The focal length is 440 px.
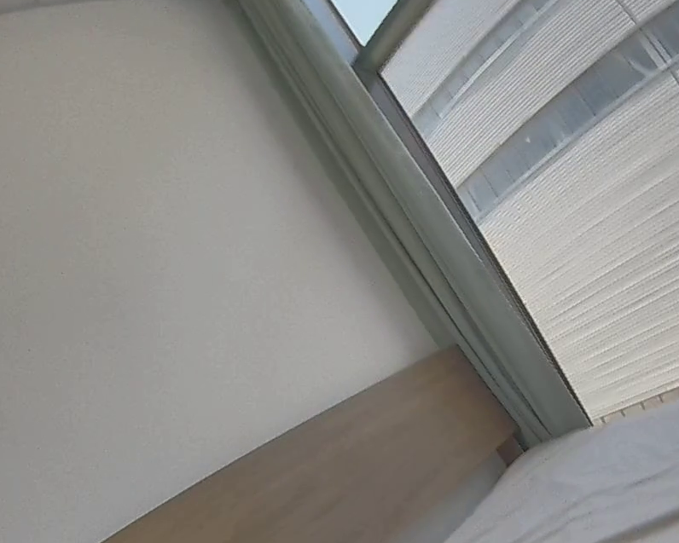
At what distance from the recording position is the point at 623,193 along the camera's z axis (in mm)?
1136

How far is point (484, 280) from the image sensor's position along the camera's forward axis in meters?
1.415

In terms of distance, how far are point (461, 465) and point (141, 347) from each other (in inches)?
38.97

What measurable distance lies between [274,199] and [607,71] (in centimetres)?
114.9

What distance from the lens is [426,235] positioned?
151.9cm

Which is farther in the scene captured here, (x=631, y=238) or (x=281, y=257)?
(x=281, y=257)

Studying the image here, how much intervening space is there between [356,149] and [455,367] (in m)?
0.862

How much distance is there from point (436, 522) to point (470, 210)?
1.074 m

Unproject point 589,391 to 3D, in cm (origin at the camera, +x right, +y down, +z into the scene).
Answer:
(81.2, 37.0, 127.0)

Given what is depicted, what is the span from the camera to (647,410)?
999mm

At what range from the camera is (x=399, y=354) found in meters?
1.522

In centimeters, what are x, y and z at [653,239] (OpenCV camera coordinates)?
(85.5, -14.7, 107.2)

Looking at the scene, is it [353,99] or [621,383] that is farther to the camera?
[353,99]

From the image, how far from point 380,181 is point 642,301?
3.210 feet

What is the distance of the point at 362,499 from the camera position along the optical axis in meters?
1.102

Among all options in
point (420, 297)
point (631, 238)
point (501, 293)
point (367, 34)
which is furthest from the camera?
point (367, 34)

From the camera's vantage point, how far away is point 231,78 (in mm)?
1972

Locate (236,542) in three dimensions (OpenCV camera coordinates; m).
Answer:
(-0.280, 0.589, 0.944)

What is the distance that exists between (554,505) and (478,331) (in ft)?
2.373

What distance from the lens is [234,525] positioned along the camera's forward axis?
3.175 ft

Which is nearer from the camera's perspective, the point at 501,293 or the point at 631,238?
the point at 631,238

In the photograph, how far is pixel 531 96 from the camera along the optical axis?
1.348m

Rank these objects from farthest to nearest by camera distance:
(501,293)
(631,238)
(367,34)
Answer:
(367,34)
(501,293)
(631,238)
